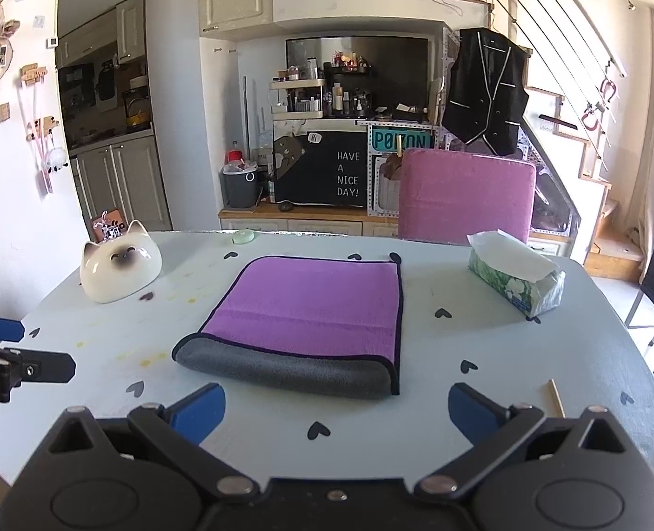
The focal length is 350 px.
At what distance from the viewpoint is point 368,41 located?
196.1 cm

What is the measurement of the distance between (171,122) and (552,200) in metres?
2.502

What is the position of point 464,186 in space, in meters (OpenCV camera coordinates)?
(0.715, -0.429, 1.686)

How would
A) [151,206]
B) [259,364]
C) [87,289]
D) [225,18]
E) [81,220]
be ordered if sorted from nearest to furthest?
1. [259,364]
2. [87,289]
3. [81,220]
4. [225,18]
5. [151,206]

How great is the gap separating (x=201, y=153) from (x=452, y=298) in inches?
79.84

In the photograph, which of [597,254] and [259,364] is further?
[597,254]

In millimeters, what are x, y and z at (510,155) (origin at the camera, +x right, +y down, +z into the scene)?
(1022, -644, 1695)

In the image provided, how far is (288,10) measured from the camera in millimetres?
1544

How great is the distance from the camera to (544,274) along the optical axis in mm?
463

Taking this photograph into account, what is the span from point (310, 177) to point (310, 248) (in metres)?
1.540

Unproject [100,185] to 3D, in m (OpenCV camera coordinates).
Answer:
(-1.847, -0.701, 2.348)

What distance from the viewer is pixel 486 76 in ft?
4.949

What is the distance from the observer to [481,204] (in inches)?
67.38

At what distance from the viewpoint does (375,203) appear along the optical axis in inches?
81.88

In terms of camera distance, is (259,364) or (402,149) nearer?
(259,364)

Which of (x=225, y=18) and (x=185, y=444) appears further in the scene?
(x=225, y=18)

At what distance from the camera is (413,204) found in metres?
1.759

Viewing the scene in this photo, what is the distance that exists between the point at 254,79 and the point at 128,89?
0.957 m

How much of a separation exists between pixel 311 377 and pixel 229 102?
7.646 feet

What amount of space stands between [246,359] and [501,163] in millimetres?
1704

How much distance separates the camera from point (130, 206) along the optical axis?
2.425 meters

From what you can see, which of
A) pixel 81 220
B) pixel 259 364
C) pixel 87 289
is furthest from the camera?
pixel 81 220

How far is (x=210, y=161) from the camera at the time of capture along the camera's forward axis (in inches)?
83.65
